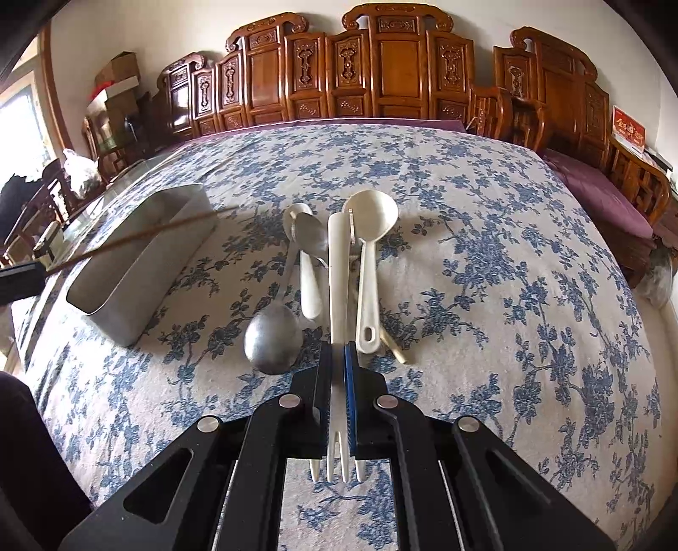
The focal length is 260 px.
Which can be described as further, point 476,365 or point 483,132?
point 483,132

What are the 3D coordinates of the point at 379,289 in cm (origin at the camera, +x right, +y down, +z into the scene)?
(3.4, 0.3, 20.5)

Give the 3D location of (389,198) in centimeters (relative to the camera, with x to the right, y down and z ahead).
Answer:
(5.2, -8.8, 24.9)

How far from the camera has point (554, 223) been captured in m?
0.248

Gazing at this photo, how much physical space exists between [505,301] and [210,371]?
0.780ft

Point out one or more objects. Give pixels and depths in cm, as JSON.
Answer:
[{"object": "round steel spoon", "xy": [272, 339], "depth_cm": 17.0}, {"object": "white plastic fork", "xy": [338, 271], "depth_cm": 13.7}, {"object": "white ladle-shaped spoon", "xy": [370, 229], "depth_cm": 23.9}]

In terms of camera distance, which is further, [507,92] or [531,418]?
[507,92]

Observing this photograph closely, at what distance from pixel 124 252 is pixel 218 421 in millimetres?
323

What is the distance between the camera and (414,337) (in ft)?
0.571

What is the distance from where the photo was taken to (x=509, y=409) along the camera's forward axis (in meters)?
0.128

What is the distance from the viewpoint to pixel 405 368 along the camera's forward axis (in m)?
0.160

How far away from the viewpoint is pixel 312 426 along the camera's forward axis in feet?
0.234

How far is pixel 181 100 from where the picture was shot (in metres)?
1.189

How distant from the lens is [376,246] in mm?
239

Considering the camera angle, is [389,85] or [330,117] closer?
[389,85]

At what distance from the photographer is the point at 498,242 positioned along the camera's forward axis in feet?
0.758

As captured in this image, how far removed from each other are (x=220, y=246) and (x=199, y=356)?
135 millimetres

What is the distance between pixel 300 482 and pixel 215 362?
0.346 feet
